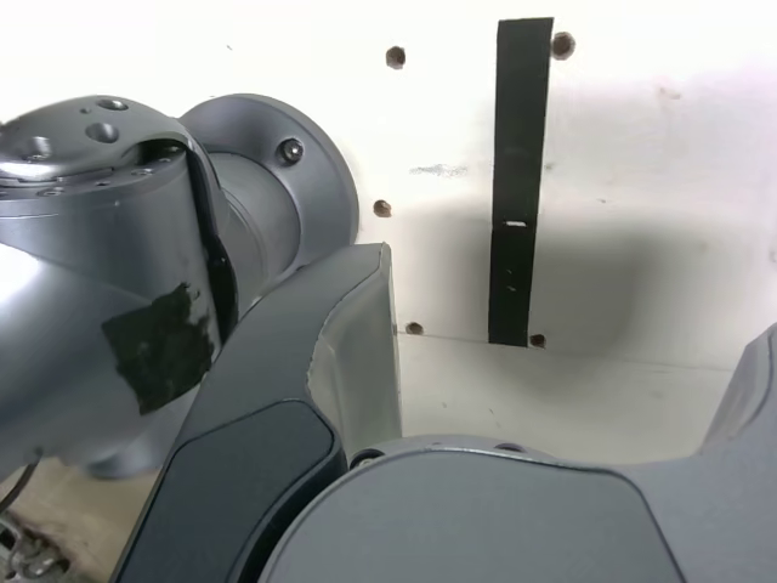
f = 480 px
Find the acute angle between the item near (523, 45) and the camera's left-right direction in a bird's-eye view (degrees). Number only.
85
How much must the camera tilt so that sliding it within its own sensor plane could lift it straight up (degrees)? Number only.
55
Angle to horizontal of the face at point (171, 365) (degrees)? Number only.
71
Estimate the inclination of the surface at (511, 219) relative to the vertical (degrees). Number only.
90
